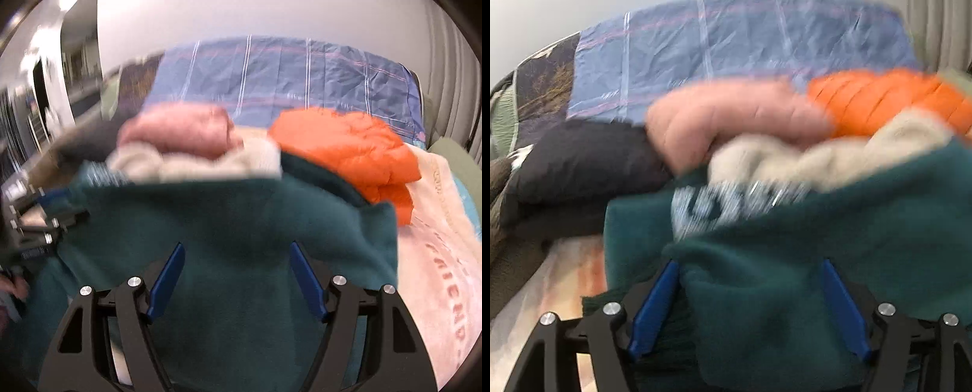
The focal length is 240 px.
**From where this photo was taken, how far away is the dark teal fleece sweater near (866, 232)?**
11.3 centimeters

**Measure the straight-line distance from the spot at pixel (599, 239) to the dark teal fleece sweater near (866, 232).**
24.9 centimeters

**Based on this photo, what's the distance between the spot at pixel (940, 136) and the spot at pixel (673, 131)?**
26.2 centimeters

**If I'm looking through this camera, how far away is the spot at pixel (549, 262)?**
21.9 centimeters

